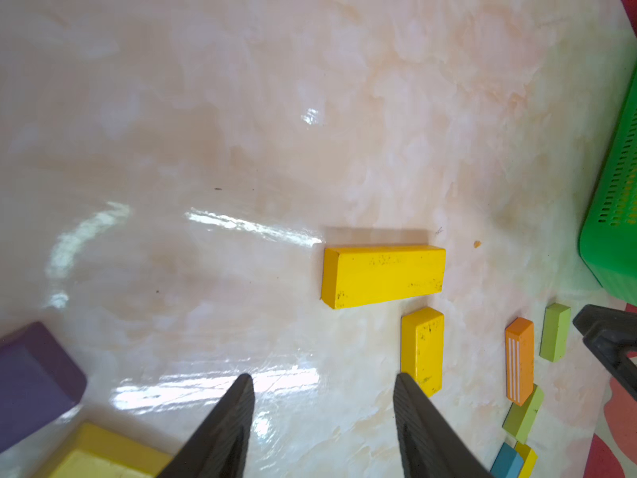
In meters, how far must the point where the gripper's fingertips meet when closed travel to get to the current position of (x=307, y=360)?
0.065

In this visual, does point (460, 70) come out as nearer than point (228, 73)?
No

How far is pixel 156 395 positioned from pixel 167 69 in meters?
0.129

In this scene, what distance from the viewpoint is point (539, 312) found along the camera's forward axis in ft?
1.009

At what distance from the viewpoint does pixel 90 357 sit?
10.8 cm

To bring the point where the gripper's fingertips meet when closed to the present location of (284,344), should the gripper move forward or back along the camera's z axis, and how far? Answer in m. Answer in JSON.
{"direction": "forward", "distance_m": 0.053}

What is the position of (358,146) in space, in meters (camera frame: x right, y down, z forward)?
(0.024, -0.050, 0.153)

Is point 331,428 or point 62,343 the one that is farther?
point 331,428

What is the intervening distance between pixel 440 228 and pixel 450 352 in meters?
0.106

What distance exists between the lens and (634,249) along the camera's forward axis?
0.283 meters

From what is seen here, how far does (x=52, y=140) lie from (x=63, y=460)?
0.346 ft

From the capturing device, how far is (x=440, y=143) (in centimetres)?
18.5

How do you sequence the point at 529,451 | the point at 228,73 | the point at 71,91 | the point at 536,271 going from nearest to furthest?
the point at 71,91
the point at 228,73
the point at 536,271
the point at 529,451

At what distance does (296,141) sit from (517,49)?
8.60 inches

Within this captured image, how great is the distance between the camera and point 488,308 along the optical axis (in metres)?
0.249

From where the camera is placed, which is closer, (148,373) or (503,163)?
(148,373)

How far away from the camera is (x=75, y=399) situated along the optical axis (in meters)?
0.097

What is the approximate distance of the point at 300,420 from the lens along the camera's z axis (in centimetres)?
16.2

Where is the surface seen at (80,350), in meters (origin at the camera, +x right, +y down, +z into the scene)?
(-0.091, 0.040, 0.106)

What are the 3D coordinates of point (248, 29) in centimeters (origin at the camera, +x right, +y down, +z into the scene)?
(-3.1, -8.6, 11.7)

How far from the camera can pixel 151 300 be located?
11.5cm

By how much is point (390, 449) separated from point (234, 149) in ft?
0.753

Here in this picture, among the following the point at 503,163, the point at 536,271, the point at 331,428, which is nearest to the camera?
the point at 331,428

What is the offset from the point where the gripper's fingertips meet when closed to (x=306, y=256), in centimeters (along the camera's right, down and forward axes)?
(-1.0, -4.0, 5.1)

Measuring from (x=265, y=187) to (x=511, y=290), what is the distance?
0.887 feet

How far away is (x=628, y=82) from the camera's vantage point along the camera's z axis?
34.3cm

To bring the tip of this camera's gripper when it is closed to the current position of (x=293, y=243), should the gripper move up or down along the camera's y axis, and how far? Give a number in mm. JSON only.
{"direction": "up", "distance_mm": 47}
